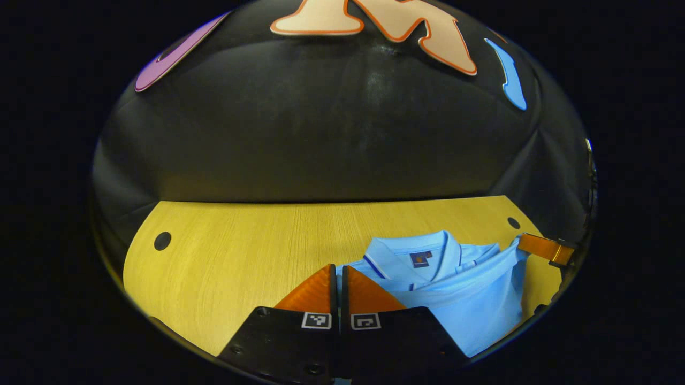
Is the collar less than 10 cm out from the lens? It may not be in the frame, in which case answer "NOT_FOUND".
no

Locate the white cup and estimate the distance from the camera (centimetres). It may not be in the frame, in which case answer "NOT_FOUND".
NOT_FOUND

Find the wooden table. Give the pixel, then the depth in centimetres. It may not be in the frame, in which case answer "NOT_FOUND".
(241, 251), 20 cm

